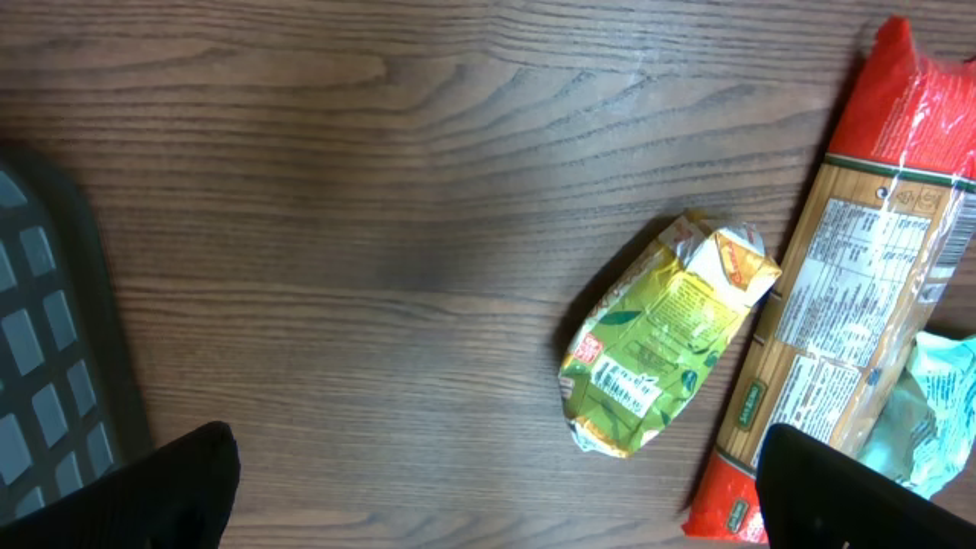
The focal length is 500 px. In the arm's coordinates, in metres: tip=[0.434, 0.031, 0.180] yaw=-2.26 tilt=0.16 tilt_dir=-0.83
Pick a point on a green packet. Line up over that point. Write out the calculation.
Green packet: pixel (662, 322)
Going straight down, the gripper lands at: (482, 235)
Offset right in the picture ~ 0.089 m
Offset up in the picture ~ -0.033 m
Picture right, in the arm's axes = (cos(yaw), sin(yaw)) = (cos(-2.26), sin(-2.26)) = (-0.636, -0.772)
Picture up, in the arm's axes = (-sin(yaw), cos(yaw)) = (0.772, -0.636)
Move = offset right * picture right + offset up * picture up = 0.089 * (-0.636, -0.772) + (-0.033) * (0.772, -0.636) = (-0.082, -0.048) m
Goal = tip + move = (0.434, 0.031) + (-0.082, -0.048) = (0.352, -0.017) m
Length of the move = sqrt((-0.082)**2 + (-0.048)**2) = 0.095 m
Already lined up (within 0.02 m)? 0.095 >= 0.02, so no
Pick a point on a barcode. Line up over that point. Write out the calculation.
Barcode: pixel (632, 389)
Going straight down, the gripper lands at: (482, 235)
Offset right in the picture ~ 0.079 m
Offset up in the picture ~ -0.074 m
Picture right, in the arm's axes = (cos(yaw), sin(yaw)) = (cos(-2.26), sin(-2.26)) = (-0.636, -0.772)
Picture up, in the arm's axes = (-sin(yaw), cos(yaw)) = (0.772, -0.636)
Move = offset right * picture right + offset up * picture up = 0.079 * (-0.636, -0.772) + (-0.074) * (0.772, -0.636) = (-0.107, -0.014) m
Goal = tip + move = (0.434, 0.031) + (-0.107, -0.014) = (0.327, 0.017) m
Length of the move = sqrt((-0.107)**2 + (-0.014)**2) = 0.108 m
Already lined up (within 0.02 m)? 0.108 >= 0.02, so no
